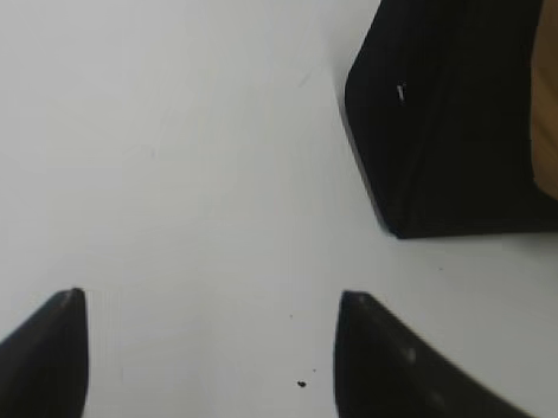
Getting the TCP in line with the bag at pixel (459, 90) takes 5.5 in to the right and 0.0 in up.
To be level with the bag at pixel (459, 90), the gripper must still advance 8.6 in.
